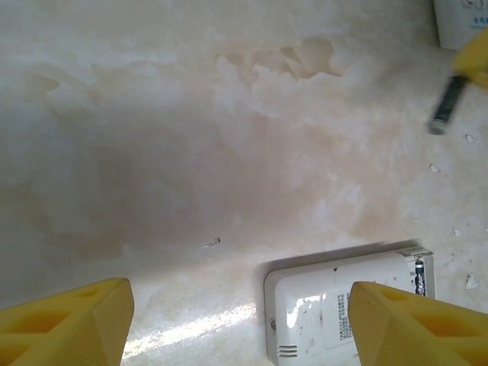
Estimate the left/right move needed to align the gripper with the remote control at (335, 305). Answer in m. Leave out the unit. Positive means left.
-0.052
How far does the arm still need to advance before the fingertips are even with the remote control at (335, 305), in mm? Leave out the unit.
50
